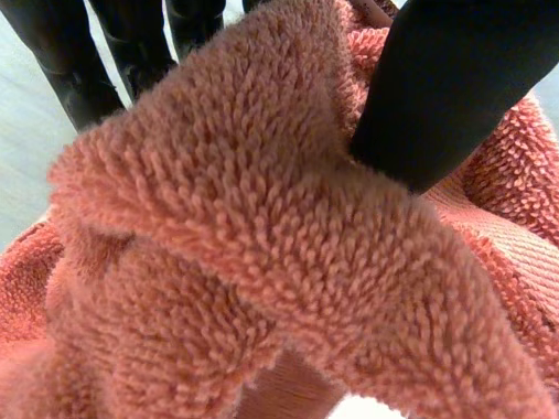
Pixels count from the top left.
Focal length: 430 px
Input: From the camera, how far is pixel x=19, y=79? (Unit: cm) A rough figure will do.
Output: approximately 56 cm
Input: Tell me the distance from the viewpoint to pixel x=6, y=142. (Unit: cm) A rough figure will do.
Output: approximately 54 cm
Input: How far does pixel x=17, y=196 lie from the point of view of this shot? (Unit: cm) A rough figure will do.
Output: approximately 53 cm
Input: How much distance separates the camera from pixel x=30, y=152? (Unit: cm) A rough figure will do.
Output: approximately 55 cm
